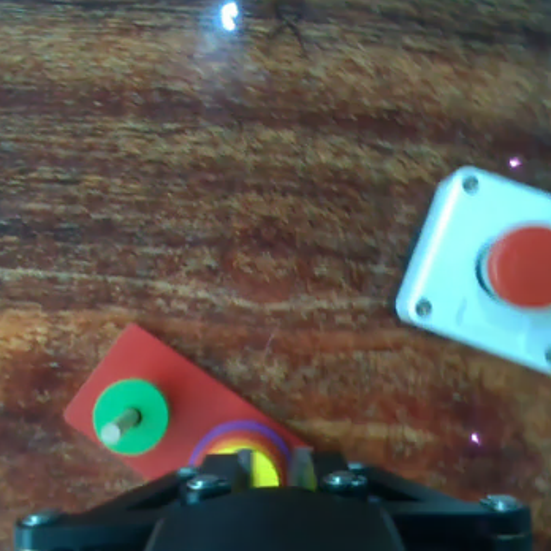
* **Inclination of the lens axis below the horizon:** 89°
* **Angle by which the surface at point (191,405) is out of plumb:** 88°
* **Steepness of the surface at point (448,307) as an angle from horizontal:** 4°
